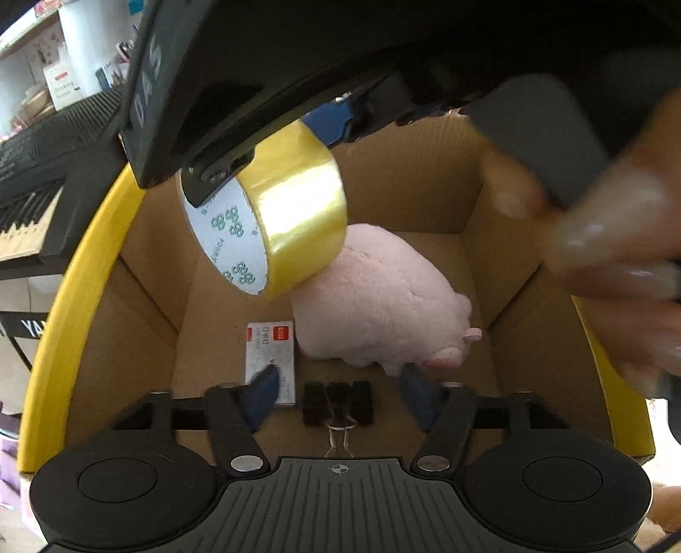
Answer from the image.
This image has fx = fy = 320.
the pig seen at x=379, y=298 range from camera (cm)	15
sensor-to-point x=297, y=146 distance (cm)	12
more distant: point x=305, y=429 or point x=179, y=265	point x=179, y=265
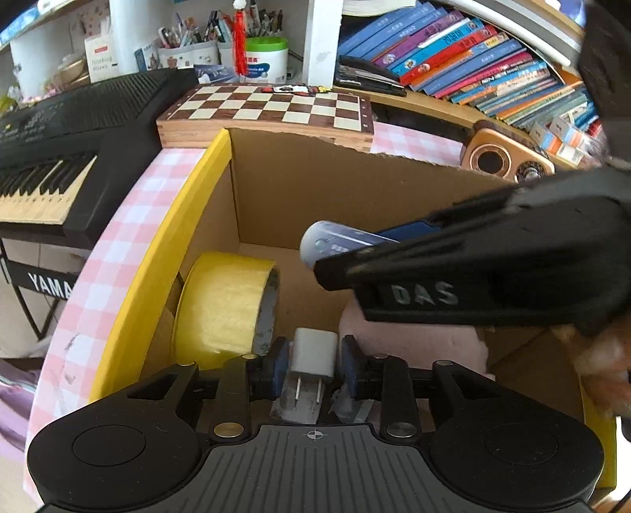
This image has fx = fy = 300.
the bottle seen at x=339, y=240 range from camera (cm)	16
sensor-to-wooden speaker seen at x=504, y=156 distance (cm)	31
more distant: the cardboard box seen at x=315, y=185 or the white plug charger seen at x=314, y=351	cardboard box
